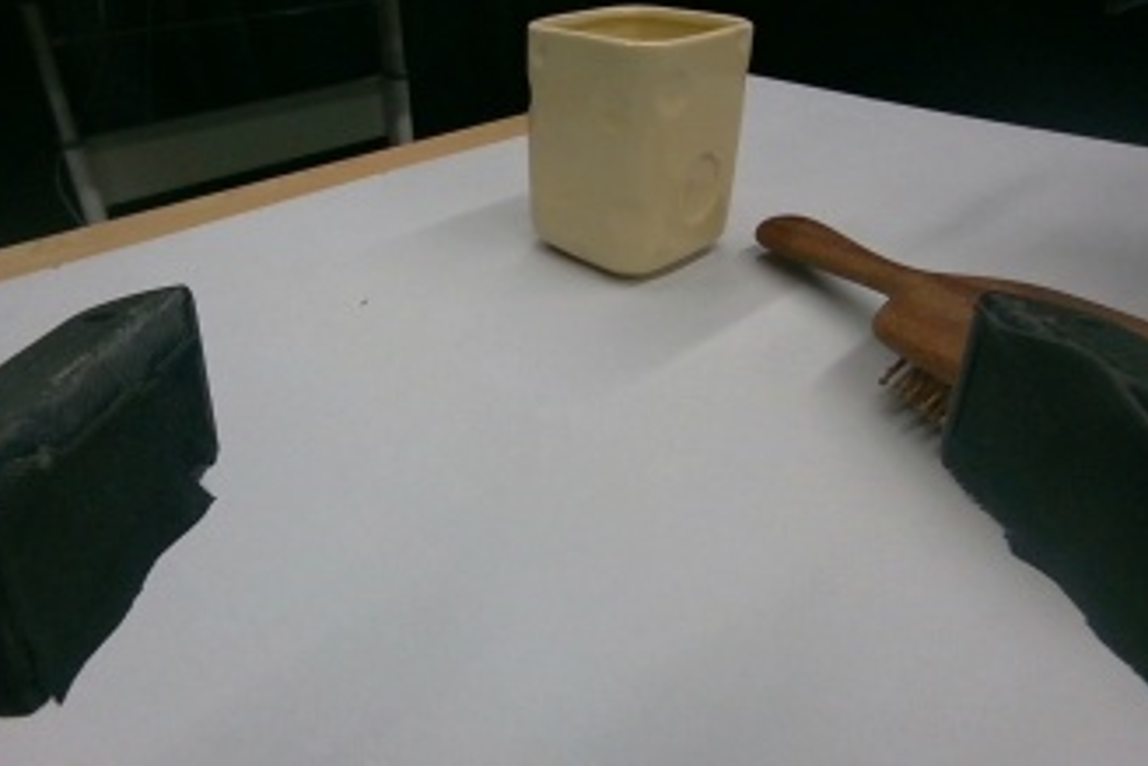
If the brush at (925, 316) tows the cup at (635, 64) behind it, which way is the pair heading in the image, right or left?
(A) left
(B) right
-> (B)
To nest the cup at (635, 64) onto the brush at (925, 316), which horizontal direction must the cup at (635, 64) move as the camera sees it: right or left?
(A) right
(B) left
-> (A)
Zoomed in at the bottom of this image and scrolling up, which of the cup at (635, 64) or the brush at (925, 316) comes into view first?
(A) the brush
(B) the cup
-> (A)
